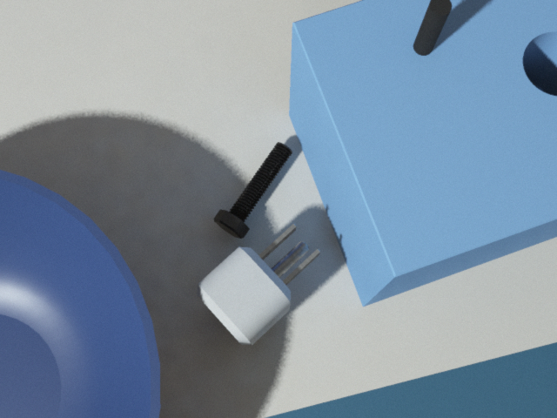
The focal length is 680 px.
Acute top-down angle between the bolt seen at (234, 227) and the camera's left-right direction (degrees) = 56
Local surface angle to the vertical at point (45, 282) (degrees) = 52
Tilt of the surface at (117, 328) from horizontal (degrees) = 55
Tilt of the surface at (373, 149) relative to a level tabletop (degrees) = 0
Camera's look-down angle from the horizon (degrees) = 75
